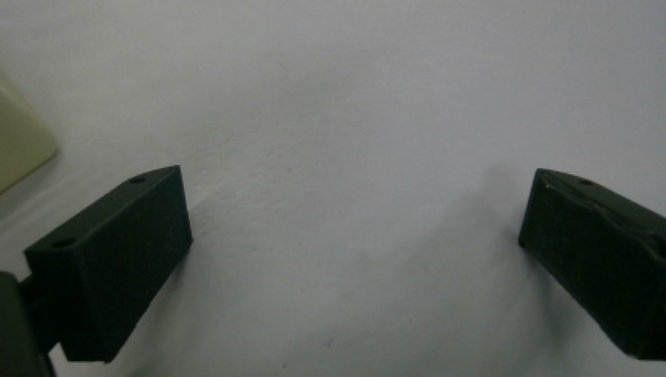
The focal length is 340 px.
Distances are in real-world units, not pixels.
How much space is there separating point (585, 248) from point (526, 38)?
10.4 cm

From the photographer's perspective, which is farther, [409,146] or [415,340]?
[409,146]

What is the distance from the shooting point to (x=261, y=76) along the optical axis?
12.3 centimetres

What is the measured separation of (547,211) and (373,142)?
5.5 cm

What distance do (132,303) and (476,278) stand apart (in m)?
0.085

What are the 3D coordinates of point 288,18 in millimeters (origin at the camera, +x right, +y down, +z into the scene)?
(-18, -68, 135)

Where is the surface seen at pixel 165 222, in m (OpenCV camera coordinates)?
(-0.038, 0.008, 0.077)

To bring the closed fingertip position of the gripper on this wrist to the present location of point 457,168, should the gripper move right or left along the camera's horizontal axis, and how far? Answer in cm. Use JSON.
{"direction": "right", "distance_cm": 3.5}

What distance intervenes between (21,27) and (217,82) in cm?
8.1

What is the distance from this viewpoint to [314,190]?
0.345 ft

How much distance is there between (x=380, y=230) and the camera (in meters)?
0.101

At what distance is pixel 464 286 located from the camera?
95 millimetres

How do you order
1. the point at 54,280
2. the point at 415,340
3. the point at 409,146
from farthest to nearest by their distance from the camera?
1. the point at 409,146
2. the point at 415,340
3. the point at 54,280

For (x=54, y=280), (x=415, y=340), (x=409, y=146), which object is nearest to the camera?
(x=54, y=280)

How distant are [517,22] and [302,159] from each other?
0.353ft

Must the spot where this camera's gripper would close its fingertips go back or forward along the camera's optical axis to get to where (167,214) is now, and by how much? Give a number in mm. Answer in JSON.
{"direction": "back", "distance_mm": 30}

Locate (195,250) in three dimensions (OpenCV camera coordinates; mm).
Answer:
(-39, 18, 97)

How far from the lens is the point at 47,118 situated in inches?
4.47

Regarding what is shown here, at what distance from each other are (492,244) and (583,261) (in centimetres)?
3.4

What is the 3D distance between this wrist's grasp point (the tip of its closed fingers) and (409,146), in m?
0.023

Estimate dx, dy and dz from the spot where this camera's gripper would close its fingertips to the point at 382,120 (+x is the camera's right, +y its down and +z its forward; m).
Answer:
(0.012, -0.019, 0.009)

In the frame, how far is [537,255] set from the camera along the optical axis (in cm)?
8.5

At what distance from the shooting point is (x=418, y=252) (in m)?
0.098

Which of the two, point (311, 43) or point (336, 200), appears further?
point (311, 43)

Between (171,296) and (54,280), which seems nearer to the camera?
(54,280)

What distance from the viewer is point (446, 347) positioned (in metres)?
0.088

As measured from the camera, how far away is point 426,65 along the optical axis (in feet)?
0.418
